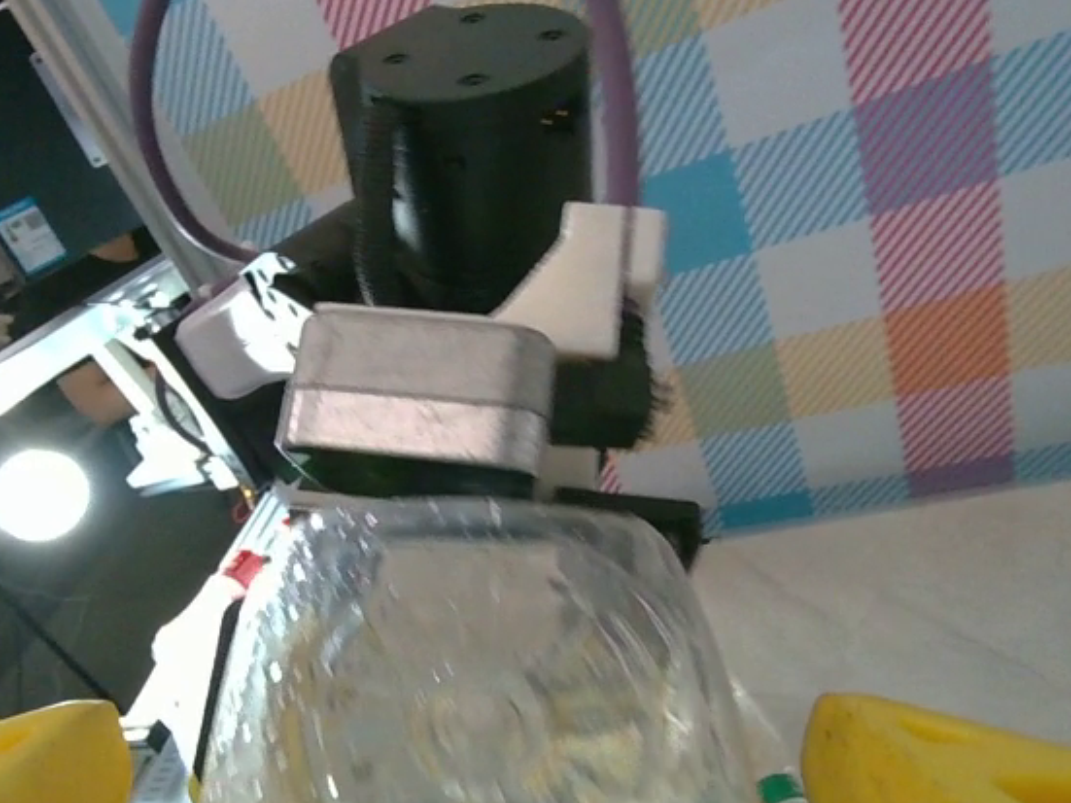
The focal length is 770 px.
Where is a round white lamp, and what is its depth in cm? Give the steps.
Position in the image: (39, 494)
Endpoints: (3, 531), (74, 459)
Size in pixels = sqrt((74 - 3)^2 + (531 - 459)^2) = 101 px
Actual size: about 14.7 cm
Depth = focal length * actual size / size in pixels = 770 * 14.7 / 101 = 112.1 cm
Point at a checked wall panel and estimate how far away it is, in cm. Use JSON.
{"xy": [889, 273], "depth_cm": 61.4}
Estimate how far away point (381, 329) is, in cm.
11.9
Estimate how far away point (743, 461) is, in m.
0.750
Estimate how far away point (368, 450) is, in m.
0.114
